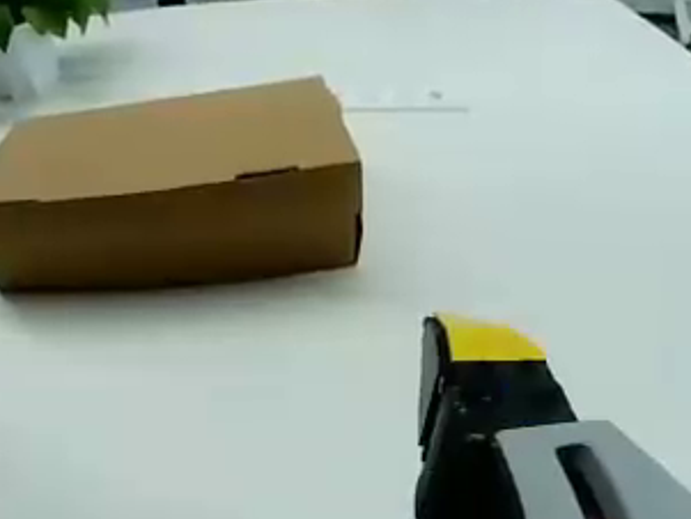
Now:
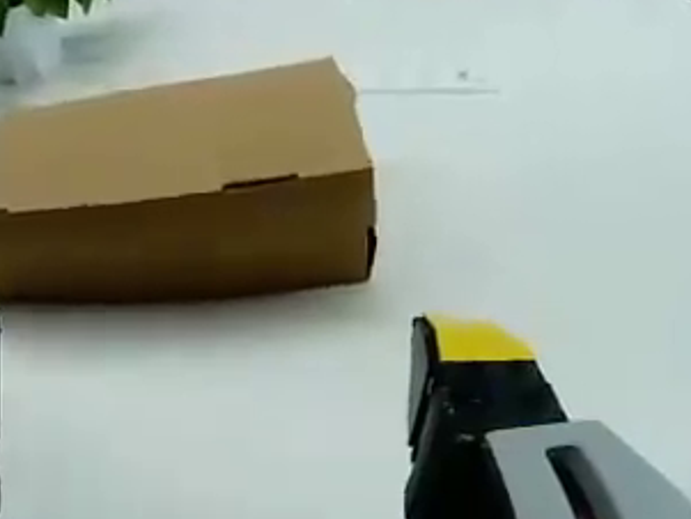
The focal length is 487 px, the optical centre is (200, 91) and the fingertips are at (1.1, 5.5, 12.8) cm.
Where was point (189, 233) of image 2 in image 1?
[194, 223]
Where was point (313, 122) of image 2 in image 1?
[304, 129]
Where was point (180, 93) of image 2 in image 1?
[180, 105]
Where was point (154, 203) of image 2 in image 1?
[167, 194]
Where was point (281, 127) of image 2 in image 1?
[275, 133]
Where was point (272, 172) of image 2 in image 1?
[274, 166]
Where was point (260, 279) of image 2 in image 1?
[255, 265]
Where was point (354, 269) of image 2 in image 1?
[343, 254]
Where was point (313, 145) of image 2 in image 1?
[305, 147]
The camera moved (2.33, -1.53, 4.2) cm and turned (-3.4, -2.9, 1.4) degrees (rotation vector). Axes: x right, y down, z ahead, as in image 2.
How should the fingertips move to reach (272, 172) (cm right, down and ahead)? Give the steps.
Match in image 1: (274, 166)
Lens distortion: small
Without the rotation = (274, 166) rotated by (3.4, 2.9, -1.4) degrees = (300, 135)
Parallax in y = 135 - 172 = -37 px
Pixels from centre = 135 - 91 = 44 px
Depth = (focal length · move down - pixels from centre · move ahead) / parallax = (487 · (-1.53) - 44 · 4.2) / (-37) = (-745.11 - 184.8) / (-37) = -929.91 / (-37) = 25.1 cm
Right of the camera = (x - centre x) · depth / focal length = (272 - 200) · 25.1 / 487 = 3.7 cm
Down from the camera = (y - centre y) · depth / focal length = (172 - 91) · 25.1 / 487 = 4.2 cm
From the fingertips = (right, down, depth) - fingertips = (3.7, 4.2, 25.1) - (1.1, 5.5, 12.8) = (2.6, -1.3, 12.3) cm
If I closed now, would that point be between the fingertips? no
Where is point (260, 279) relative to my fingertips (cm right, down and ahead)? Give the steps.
Match in image 1: (255, 265)
Lens distortion: small
Without the rotation = (255, 265) rotated by (3.4, 2.9, -1.4) degrees = (283, 232)
Parallax in y = 232 - 279 = -47 px
Pixels from centre = 232 - 91 = 141 px
Depth = (focal length · move down - pixels from centre · move ahead) / parallax = (487 · (-1.53) - 141 · 4.2) / (-47) = (-745.11 - 592.2) / (-47) = -1337.31 / (-47) = 28.5 cm
Right of the camera ≈ 3.7 cm
Down from the camera ≈ 11.7 cm
From the fingertips = (right, down, depth) - fingertips = (3.7, 11.7, 28.5) - (1.1, 5.5, 12.8) = (2.6, 6.2, 15.7) cm
If I closed now, would that point be between the fingertips? no
